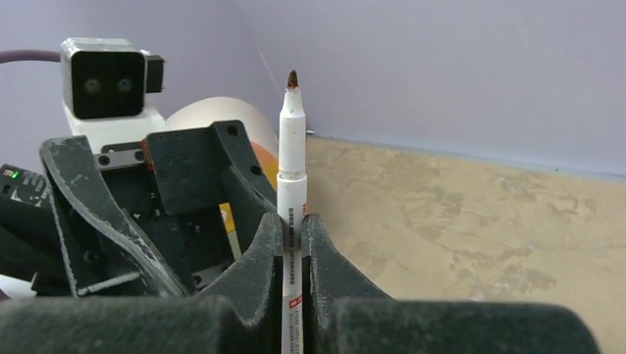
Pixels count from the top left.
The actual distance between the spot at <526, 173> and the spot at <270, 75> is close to 0.571 meters.
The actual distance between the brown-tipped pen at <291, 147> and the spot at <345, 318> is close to 0.096 meters.
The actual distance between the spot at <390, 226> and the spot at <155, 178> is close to 0.506 meters.
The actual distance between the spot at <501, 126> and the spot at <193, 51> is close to 0.574 meters.
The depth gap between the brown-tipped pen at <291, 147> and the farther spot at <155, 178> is 0.096 meters.
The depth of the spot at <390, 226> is 0.680 meters.
